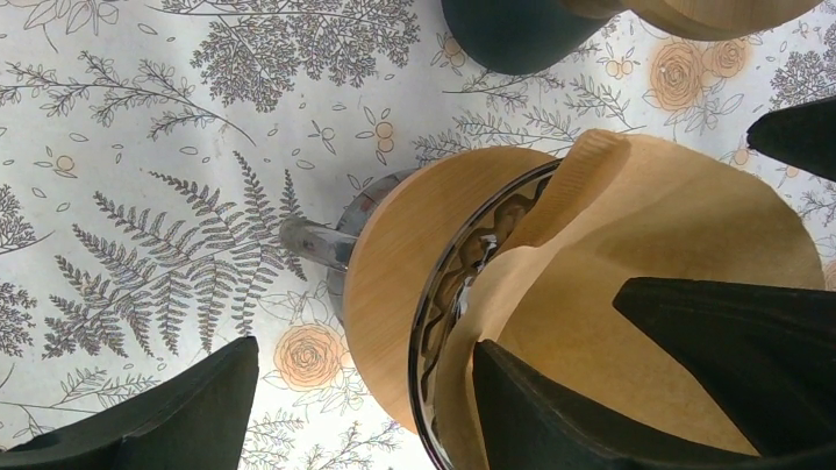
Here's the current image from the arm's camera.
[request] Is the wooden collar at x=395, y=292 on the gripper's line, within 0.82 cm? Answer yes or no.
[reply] no
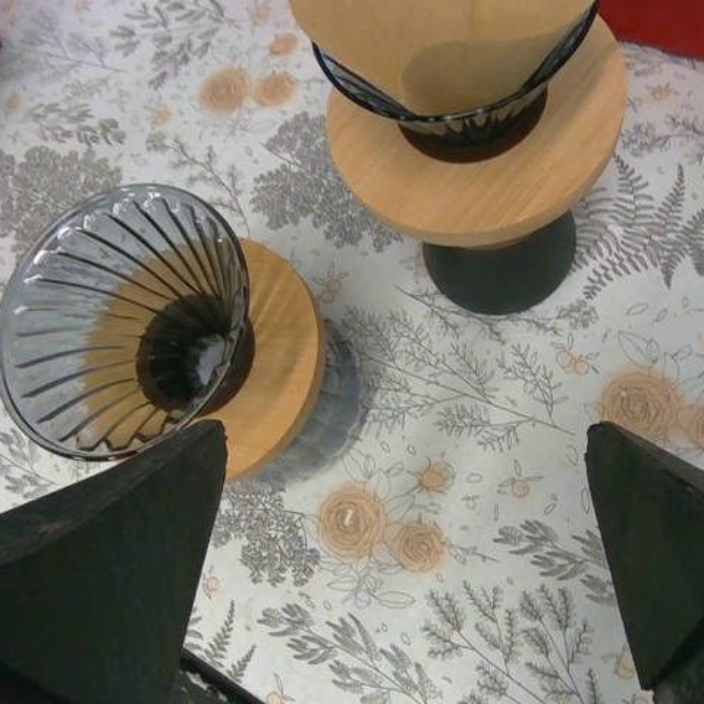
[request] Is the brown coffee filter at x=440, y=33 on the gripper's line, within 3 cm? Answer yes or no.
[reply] no
